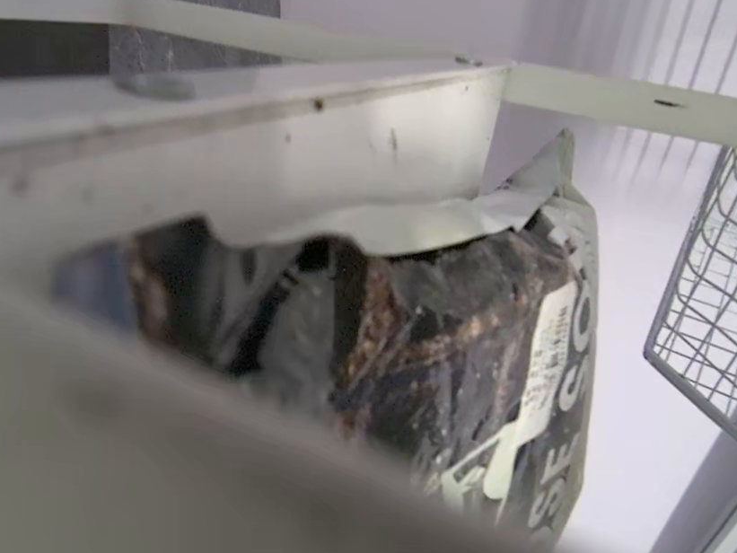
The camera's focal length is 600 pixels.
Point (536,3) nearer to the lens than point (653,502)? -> yes
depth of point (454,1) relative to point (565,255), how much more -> ~0.189m
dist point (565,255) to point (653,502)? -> ~0.399m
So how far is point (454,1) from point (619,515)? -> ~0.384m
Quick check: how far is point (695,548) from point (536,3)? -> ~0.395m
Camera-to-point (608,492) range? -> ~0.496m
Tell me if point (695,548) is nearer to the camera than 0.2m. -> no
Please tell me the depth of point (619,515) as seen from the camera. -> ~0.502m
